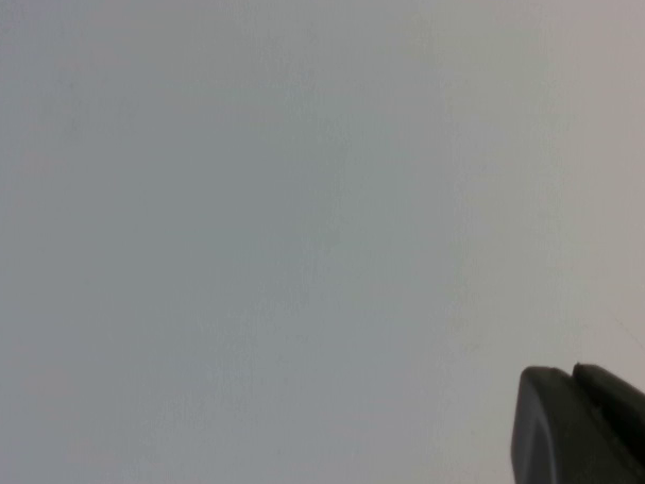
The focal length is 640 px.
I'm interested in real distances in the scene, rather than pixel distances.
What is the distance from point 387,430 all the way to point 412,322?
0.322 feet

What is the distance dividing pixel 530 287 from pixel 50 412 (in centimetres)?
41.3

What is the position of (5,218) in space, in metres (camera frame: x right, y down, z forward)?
(-0.242, -0.018, 0.497)

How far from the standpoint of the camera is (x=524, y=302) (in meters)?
0.56

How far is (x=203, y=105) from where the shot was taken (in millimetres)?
501

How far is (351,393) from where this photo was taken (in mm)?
556

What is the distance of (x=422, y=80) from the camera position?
1.711ft

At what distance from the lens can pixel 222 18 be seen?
0.49 metres

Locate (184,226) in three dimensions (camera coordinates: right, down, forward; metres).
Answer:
(-0.110, -0.013, 0.514)

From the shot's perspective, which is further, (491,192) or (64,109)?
(491,192)

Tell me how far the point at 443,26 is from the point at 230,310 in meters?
0.28

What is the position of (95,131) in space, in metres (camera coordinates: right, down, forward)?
(-0.173, -0.084, 0.494)

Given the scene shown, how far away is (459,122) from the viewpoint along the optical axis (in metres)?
0.53

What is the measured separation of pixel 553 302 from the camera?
56.4 centimetres

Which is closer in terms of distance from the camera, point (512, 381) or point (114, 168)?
point (114, 168)

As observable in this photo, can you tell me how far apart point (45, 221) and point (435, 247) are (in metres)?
0.31

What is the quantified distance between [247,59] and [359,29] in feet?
0.30

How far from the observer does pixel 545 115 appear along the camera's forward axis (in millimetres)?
540

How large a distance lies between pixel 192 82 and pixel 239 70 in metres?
0.04

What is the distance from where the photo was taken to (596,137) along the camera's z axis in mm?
548
